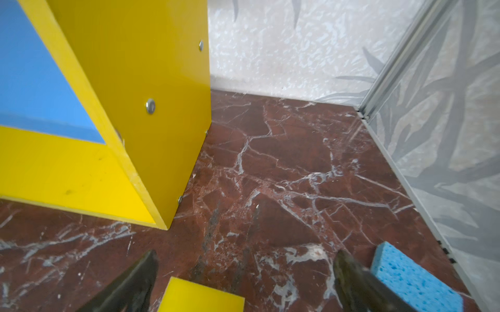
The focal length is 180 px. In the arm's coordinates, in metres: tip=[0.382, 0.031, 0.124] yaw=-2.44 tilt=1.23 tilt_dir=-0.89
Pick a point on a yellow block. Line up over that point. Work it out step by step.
Yellow block: pixel (186, 297)
Spot straight below the gripper: (233, 294)
Gap right in the picture ≈ -0.041 m
Gap up in the picture ≈ -0.006 m
Picture right, in the arm's axes = (cos(yaw), sin(yaw)) = (cos(-2.44), sin(-2.44)) = (-0.764, -0.645)
Picture up, in the arm's axes = (-sin(yaw), cos(yaw)) = (0.645, -0.764)
Move = gap right × picture right + gap up × picture up = -0.041 × (-0.764, -0.645) + (-0.006) × (0.645, -0.764) = (0.027, 0.031) m
Target = tip + move = (0.382, 0.031) + (0.027, 0.031) = (0.409, 0.062) m
Length of the move = √(0.027² + 0.031²) = 0.041 m
Lined up already (within 0.02 m)? 0.041 ≥ 0.02, so no
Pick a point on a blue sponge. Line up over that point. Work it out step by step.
Blue sponge: pixel (414, 284)
Spot straight below the gripper: (233, 294)
Gap right in the picture ≈ 0.192 m
Gap up in the picture ≈ 0.007 m
Picture right, in the arm's axes = (cos(yaw), sin(yaw)) = (cos(-2.44), sin(-2.44)) = (-0.764, -0.645)
Picture up, in the arm's axes = (-sin(yaw), cos(yaw)) = (0.645, -0.764)
Move = gap right × picture right + gap up × picture up = 0.192 × (-0.764, -0.645) + 0.007 × (0.645, -0.764) = (-0.142, -0.129) m
Target = tip + move = (0.382, 0.031) + (-0.142, -0.129) = (0.240, -0.098) m
Length of the move = √((-0.142)² + (-0.129)²) = 0.192 m
Lined up already (within 0.02 m)? 0.192 ≥ 0.02, so no
